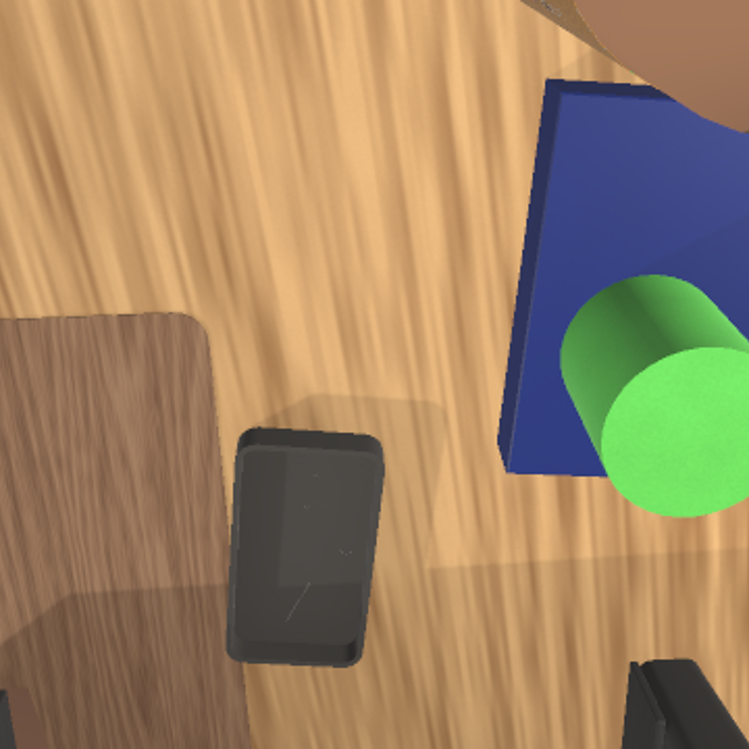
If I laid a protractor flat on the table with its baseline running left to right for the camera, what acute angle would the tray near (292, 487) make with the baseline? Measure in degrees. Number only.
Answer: 84
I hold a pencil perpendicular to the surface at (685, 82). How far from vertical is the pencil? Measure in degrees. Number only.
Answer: 67
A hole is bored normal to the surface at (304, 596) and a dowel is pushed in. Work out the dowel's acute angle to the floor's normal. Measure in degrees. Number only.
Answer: 0
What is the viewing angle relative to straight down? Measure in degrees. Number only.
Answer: 26
